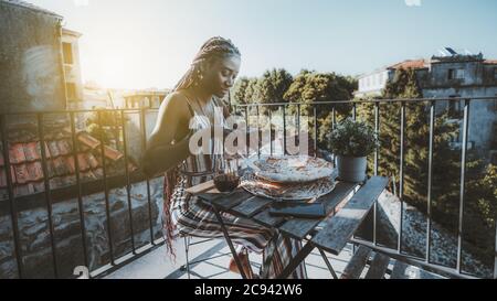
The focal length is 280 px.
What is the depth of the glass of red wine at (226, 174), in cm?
140.2
